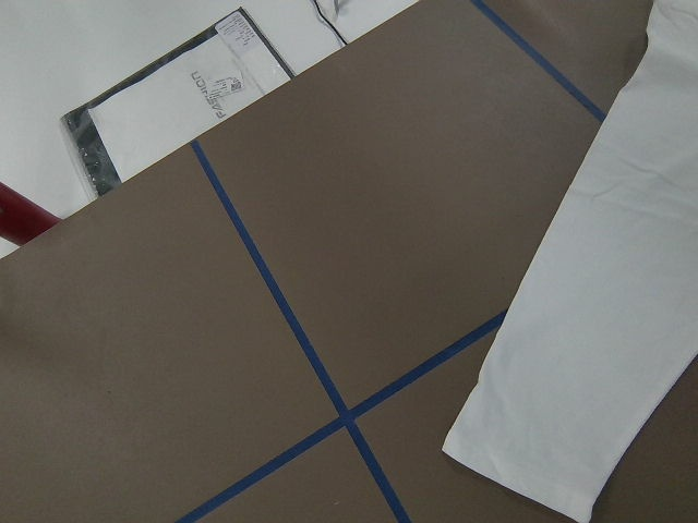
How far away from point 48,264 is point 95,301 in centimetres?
9.2

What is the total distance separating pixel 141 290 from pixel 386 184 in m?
0.307

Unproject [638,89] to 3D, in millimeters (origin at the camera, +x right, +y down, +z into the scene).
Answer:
(317, -192, 555)

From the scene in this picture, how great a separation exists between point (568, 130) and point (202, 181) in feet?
1.408

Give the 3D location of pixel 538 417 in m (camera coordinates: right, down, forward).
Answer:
(0.170, 0.139, 0.458)

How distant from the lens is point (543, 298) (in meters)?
0.496

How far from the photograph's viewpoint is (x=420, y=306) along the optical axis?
51.6cm

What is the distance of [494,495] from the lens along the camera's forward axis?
0.443 meters

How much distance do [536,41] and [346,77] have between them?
23.2 cm

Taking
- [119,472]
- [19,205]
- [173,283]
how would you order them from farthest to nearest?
1. [19,205]
2. [173,283]
3. [119,472]

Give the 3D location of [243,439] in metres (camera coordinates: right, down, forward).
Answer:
(-0.105, 0.173, 0.502)

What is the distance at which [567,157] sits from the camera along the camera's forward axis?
54.4 cm

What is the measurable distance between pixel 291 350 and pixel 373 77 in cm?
35.1

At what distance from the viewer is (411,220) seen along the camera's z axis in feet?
1.814

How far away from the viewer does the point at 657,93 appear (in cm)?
54.9

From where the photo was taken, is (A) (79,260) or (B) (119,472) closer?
(B) (119,472)

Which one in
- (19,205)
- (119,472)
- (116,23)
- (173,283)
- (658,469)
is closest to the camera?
(658,469)

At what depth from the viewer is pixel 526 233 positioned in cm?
52.2

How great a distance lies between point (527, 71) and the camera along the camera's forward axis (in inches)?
23.31

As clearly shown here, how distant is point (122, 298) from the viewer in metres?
0.587

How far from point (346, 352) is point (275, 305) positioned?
0.312ft

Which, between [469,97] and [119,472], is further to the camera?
[469,97]
